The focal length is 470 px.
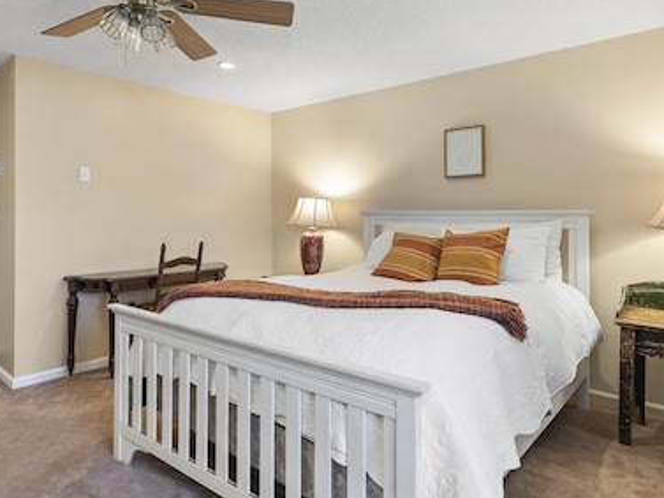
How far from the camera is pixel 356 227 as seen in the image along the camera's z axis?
4228 millimetres

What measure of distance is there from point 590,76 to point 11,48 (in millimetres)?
3661

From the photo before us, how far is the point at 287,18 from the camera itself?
1.84 metres

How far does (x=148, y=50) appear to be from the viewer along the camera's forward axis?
2.93 metres

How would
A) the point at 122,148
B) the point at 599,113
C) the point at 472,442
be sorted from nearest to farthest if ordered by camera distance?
the point at 472,442 < the point at 599,113 < the point at 122,148

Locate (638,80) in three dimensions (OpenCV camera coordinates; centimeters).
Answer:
(177, -100, 285)

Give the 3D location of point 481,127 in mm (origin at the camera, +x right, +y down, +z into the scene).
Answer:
(1053, -878, 3428)

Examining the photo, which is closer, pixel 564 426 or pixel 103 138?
pixel 564 426

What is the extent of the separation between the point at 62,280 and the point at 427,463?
2.96 meters

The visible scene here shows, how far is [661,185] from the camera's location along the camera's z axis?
112 inches

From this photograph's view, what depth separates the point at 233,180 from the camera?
177 inches

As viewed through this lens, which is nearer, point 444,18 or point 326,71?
point 444,18

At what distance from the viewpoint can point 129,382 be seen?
2.27 meters

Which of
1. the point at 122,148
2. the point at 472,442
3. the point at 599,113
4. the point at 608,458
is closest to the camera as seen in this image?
the point at 472,442

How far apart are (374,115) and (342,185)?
0.68 meters

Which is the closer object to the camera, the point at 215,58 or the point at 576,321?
the point at 576,321

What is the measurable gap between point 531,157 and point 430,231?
82cm

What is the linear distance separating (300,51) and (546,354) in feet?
7.48

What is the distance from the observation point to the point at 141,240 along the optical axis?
3748 millimetres

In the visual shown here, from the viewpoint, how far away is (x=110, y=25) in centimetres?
190

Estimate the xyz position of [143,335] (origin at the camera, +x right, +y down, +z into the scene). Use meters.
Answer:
(-0.85, 0.38, 2.08)

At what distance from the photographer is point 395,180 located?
12.9ft

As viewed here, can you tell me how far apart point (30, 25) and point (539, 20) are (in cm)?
284
